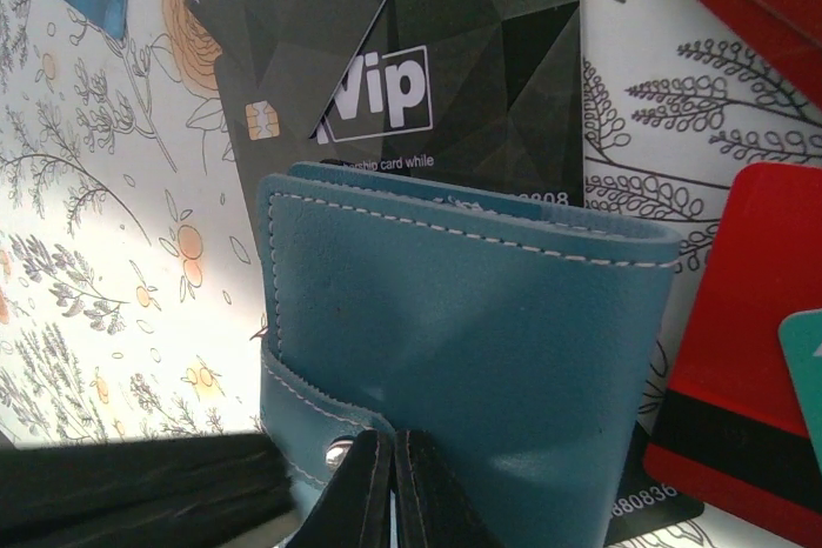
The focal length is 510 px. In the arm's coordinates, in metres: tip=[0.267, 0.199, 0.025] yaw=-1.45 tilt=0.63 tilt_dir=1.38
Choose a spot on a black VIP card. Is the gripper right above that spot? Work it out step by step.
Black VIP card: pixel (653, 507)
Spot straight below the gripper: (451, 413)
Gap right in the picture ~ 0.041 m
Gap up in the picture ~ -0.005 m
Picture right, in the arm's axes = (cos(yaw), sin(yaw)) = (cos(-1.45), sin(-1.45)) = (0.121, -0.993)
Picture up, in the arm's axes = (-sin(yaw), cos(yaw)) = (0.993, 0.121)
Move = gap right * picture right + gap up * picture up = 0.041 * (0.121, -0.993) + (-0.005) * (0.993, 0.121) = (0.000, -0.041) m
New position = tip + move = (0.267, 0.199) + (0.000, -0.041) = (0.267, 0.158) m
Length of the move = sqrt(0.000**2 + (-0.041)**2) = 0.041 m
Lined up (within 0.02 m)? 0.041 >= 0.02, so no
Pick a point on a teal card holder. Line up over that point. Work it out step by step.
Teal card holder: pixel (466, 301)
Spot straight below the gripper: (451, 413)
Gap right in the picture ~ 0.013 m
Gap up in the picture ~ 0.034 m
Picture right, in the arm's axes = (cos(yaw), sin(yaw)) = (cos(-1.45), sin(-1.45)) = (0.121, -0.993)
Picture up, in the arm's axes = (-sin(yaw), cos(yaw)) = (0.993, 0.121)
Move = gap right * picture right + gap up * picture up = 0.013 * (0.121, -0.993) + 0.034 * (0.993, 0.121) = (0.035, -0.009) m
New position = tip + move = (0.267, 0.199) + (0.035, -0.009) = (0.302, 0.190) m
Length of the move = sqrt(0.035**2 + (-0.009)**2) = 0.036 m
Lined up already (within 0.02 m)? 0.036 >= 0.02, so no
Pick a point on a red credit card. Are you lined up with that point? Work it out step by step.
Red credit card: pixel (797, 254)
Spot straight below the gripper: (451, 413)
Gap right in the picture ~ 0.054 m
Gap up in the picture ~ 0.043 m
Picture right, in the arm's axes = (cos(yaw), sin(yaw)) = (cos(-1.45), sin(-1.45)) = (0.121, -0.993)
Picture up, in the arm's axes = (-sin(yaw), cos(yaw)) = (0.993, 0.121)
Move = gap right * picture right + gap up * picture up = 0.054 * (0.121, -0.993) + 0.043 * (0.993, 0.121) = (0.049, -0.048) m
New position = tip + move = (0.267, 0.199) + (0.049, -0.048) = (0.316, 0.151) m
Length of the move = sqrt(0.049**2 + (-0.048)**2) = 0.069 m
Lined up (within 0.02 m)? 0.069 >= 0.02, so no
